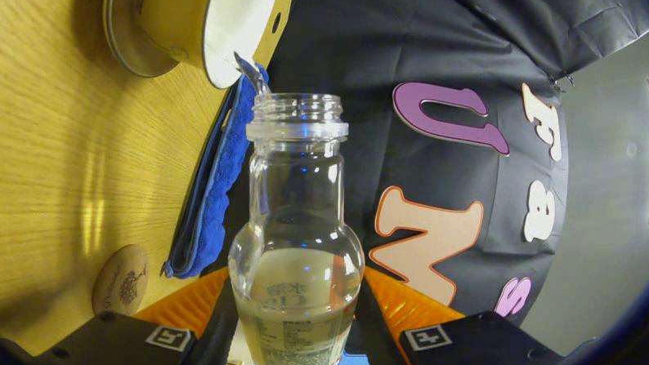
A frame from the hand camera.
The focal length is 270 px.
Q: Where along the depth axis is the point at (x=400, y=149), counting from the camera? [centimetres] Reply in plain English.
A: I'd say 62 centimetres.
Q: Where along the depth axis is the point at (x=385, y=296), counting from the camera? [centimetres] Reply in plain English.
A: I'd say 11 centimetres.
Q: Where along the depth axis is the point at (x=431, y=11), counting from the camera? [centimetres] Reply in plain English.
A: I'd say 70 centimetres.
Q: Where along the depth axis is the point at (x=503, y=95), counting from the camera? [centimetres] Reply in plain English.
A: I'd say 77 centimetres.
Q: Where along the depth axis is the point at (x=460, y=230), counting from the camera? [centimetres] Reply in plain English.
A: I'd say 60 centimetres.
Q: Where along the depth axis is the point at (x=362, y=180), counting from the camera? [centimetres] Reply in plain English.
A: I'd say 58 centimetres.
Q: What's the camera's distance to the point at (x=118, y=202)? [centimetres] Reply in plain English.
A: Roughly 14 centimetres.
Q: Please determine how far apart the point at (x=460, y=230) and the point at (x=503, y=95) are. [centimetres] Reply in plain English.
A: About 63 centimetres, straight-line.
